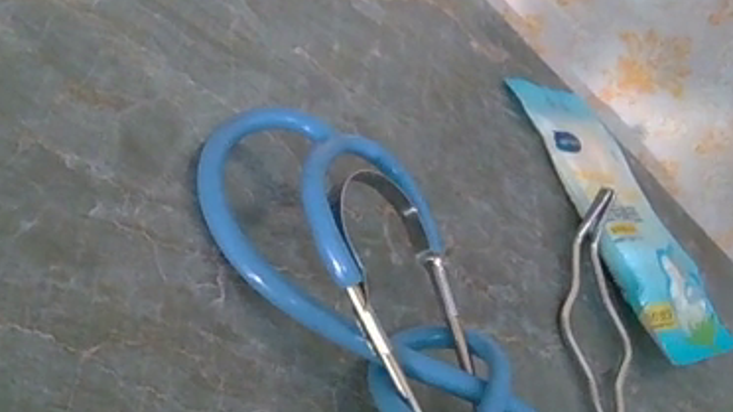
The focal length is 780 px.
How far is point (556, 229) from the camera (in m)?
0.400
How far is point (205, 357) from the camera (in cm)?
23.5
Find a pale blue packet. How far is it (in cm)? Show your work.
Location: (625, 239)
Edge pixels: (543, 85), (706, 357)
Size in the image = √((706 − 543)² + (357 − 85)²) = 317 px
Real size ≈ 17.5 cm
Distance from the camera = focal length × real size / size in the image = 780 × 17.5 / 317 = 43.1 cm
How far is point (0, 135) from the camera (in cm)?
23.0
